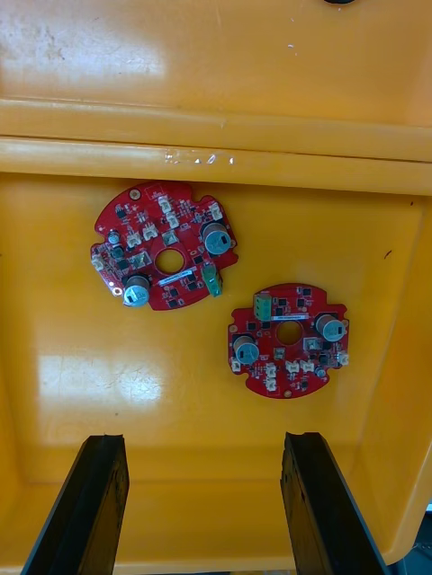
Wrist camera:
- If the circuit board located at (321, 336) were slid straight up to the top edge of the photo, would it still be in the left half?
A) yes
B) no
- B) no
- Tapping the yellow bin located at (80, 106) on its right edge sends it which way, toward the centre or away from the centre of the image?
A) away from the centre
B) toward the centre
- A) away from the centre
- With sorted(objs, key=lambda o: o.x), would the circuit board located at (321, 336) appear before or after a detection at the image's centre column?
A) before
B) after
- B) after
